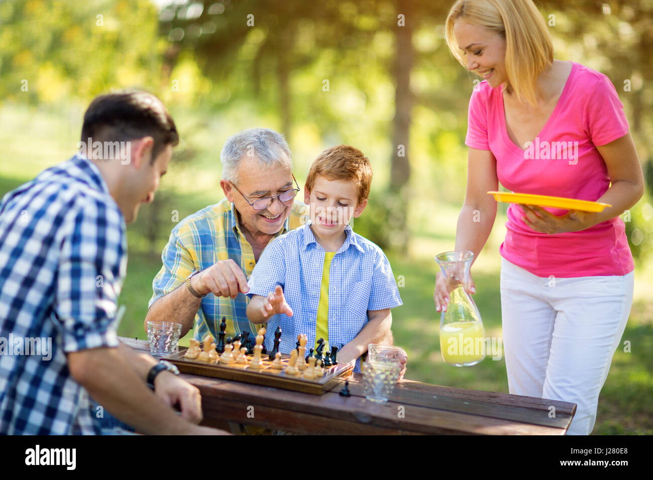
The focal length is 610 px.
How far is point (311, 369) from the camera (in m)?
2.44
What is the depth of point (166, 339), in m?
2.80
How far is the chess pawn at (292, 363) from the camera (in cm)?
247.7
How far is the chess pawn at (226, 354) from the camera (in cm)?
257.6
